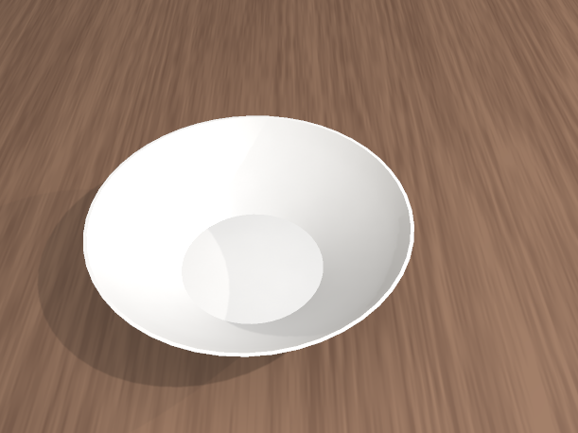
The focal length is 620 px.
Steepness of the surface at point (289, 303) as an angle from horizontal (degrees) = 0
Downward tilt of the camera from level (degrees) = 46
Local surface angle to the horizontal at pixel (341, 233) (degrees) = 40
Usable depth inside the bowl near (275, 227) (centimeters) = 3.5
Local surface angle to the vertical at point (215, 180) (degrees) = 49
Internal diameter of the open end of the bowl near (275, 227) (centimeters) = 14.1
